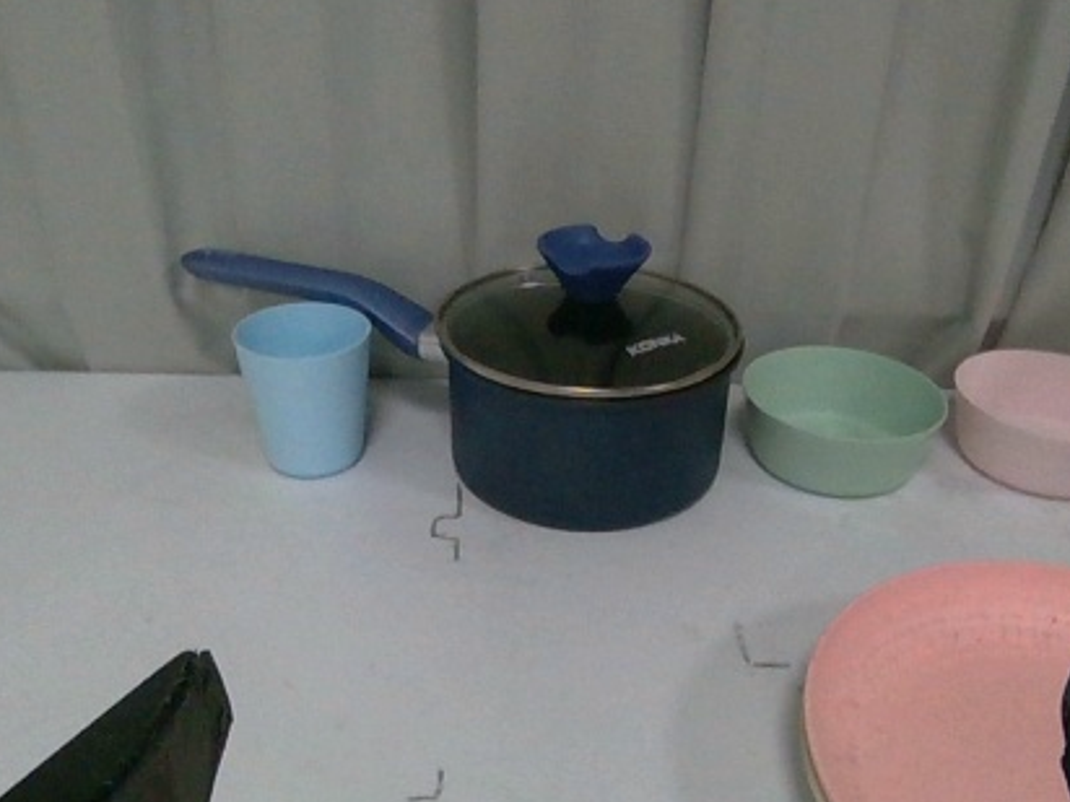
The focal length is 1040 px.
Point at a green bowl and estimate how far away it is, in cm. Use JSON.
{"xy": [858, 447], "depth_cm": 56.9}
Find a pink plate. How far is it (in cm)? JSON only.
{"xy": [933, 733], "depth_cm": 42.4}
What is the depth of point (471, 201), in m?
0.624
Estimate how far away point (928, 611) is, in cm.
46.7
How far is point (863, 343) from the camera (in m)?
0.690
